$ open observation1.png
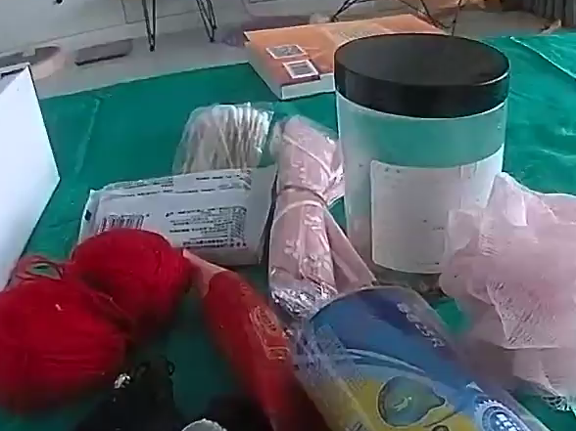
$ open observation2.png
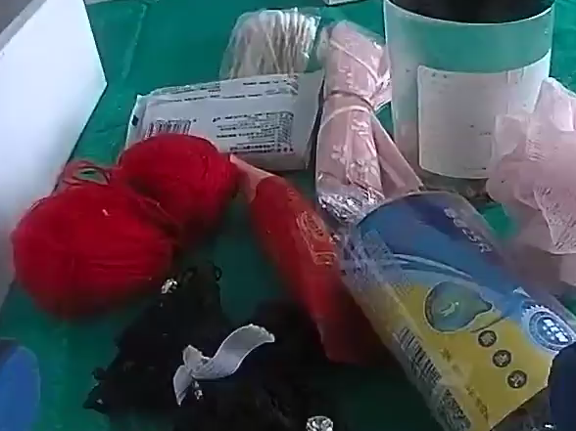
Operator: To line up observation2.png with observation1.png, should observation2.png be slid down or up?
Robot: Down
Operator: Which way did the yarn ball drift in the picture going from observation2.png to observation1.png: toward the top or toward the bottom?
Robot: Toward the bottom
